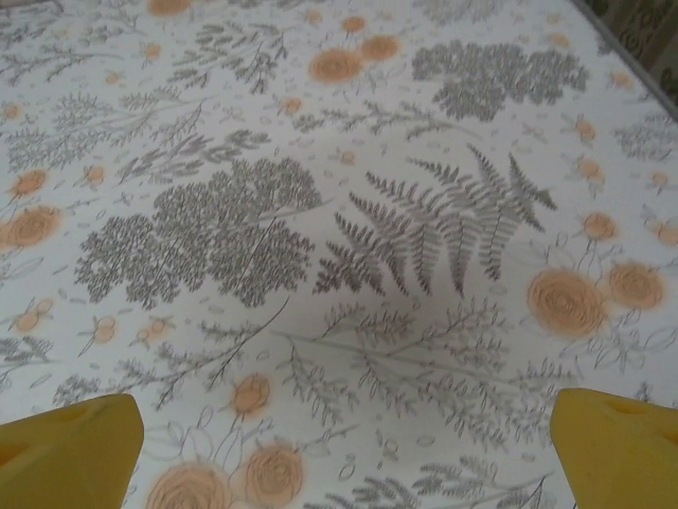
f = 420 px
depth reading for the floral table cover near (342,230) (cm) = 25.3
